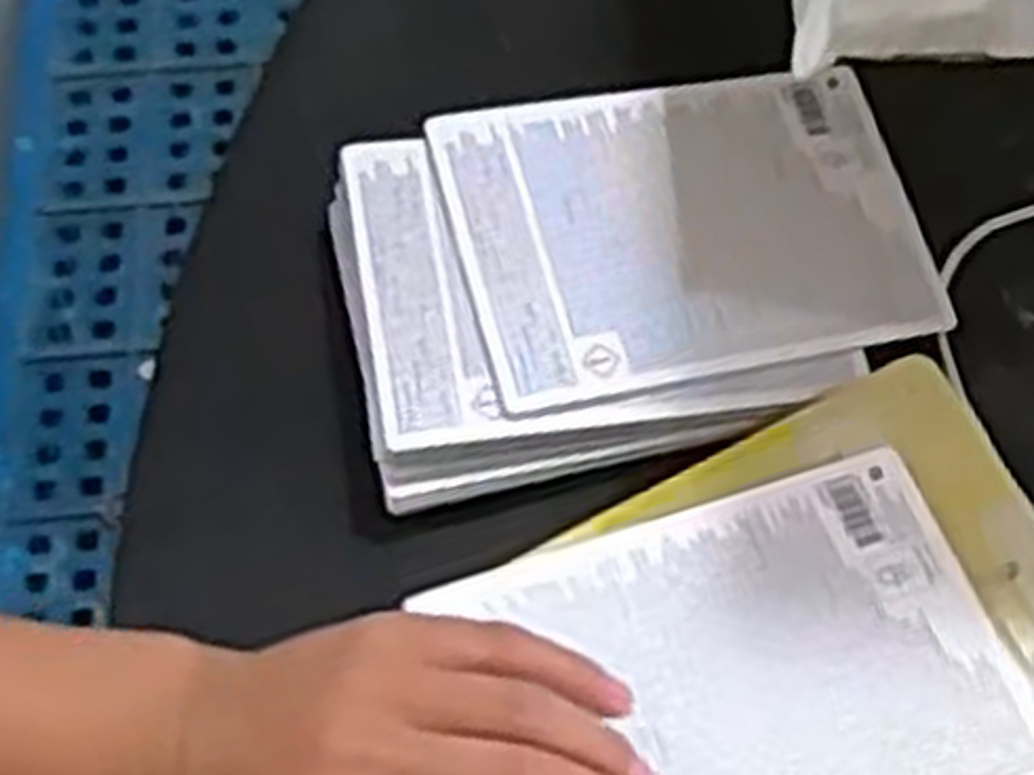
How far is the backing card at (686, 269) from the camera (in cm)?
58.4
